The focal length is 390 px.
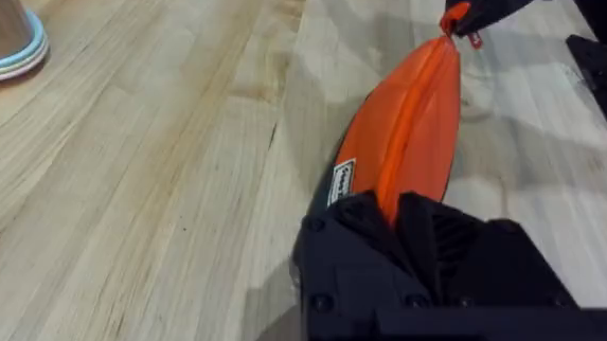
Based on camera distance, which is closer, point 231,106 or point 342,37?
point 231,106

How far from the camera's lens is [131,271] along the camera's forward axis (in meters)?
0.224

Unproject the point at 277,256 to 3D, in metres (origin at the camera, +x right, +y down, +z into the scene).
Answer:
(-0.018, 0.057, 0.253)

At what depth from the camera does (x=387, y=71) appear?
41.1cm

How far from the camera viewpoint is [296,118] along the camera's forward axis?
0.335 metres

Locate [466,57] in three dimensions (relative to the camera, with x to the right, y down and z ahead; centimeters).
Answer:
(19.6, -13.6, 46.9)

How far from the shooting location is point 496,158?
1.220 ft

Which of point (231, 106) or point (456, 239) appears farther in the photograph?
point (231, 106)

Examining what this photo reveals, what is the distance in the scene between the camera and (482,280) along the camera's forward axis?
11.6cm

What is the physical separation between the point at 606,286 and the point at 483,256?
0.270m

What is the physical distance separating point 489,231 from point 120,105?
27.0cm

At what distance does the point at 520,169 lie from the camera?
0.370 meters

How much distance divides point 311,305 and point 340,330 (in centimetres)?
1.1

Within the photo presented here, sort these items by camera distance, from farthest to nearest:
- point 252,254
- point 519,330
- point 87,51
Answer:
1. point 87,51
2. point 252,254
3. point 519,330

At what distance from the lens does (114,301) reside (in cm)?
21.3

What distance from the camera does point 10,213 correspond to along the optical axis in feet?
0.742

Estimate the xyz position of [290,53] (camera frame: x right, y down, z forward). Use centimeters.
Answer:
(-1.3, -11.7, 38.7)

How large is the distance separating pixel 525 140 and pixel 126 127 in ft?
1.241

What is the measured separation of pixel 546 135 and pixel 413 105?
286 mm

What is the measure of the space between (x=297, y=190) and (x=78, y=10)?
263 mm

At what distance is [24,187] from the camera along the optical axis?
0.237 metres

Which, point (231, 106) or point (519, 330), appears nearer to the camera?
point (519, 330)

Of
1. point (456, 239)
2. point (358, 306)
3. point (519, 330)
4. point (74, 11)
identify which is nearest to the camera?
point (519, 330)
